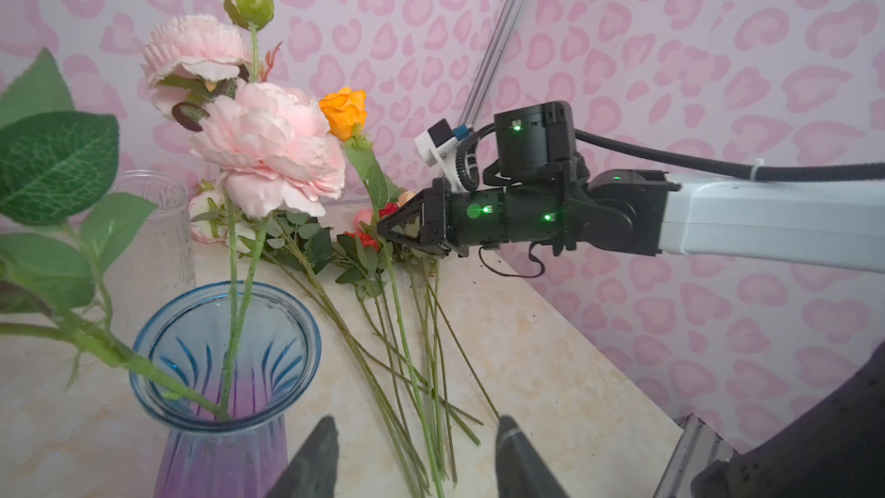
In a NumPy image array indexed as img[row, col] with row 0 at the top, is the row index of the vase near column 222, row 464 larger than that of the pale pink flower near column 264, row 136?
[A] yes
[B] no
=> A
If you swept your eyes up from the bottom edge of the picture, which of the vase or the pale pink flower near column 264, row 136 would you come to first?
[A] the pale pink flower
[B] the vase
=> B
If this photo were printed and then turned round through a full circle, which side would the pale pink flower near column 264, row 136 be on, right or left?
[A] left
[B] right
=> A
